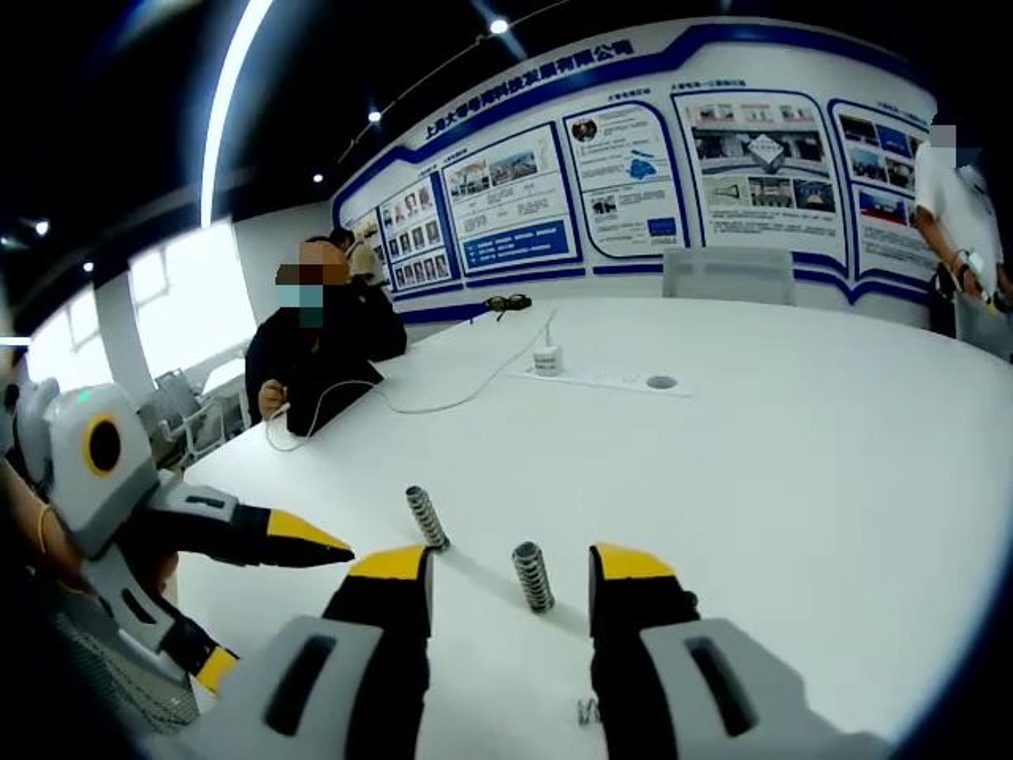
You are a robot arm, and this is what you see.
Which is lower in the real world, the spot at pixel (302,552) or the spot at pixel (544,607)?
the spot at pixel (544,607)
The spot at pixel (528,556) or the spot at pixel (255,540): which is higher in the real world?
the spot at pixel (255,540)
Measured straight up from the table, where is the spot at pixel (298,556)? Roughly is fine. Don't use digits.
eighty-five millimetres
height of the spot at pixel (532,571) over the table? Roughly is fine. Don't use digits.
forty-five millimetres
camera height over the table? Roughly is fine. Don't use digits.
one hundred eighty-nine millimetres
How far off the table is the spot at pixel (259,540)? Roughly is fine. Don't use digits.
one hundred millimetres
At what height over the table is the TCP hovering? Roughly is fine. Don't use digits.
eighty-three millimetres
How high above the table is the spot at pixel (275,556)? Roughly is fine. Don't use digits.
eighty-nine millimetres
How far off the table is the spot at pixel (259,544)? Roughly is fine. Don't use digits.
ninety-eight millimetres
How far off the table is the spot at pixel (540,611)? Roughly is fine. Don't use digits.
zero millimetres
